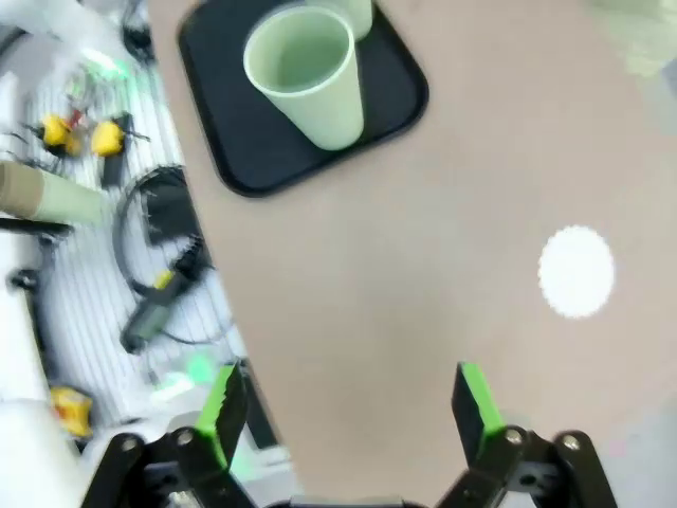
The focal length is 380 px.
Kindly provide the distance between the bare coaster at column 577, row 270 and the black tray at column 244, row 159. No need to be exact. Tell me briefly. roughly 402 mm
Need to know the nearer one: the bare coaster at column 577, row 270 or the black tray at column 244, row 159. Tell me briefly. The bare coaster is the nearer one.
Say the depth of point column 351, row 373. No need to be exact. Tell me briefly. Close to 408 mm.
200 mm: is point column 514, row 151 farther than that from the camera? (Y/N) Y
please estimate depth for point column 467, row 211
No need to be exact. Tell me briefly. 393 mm or so.
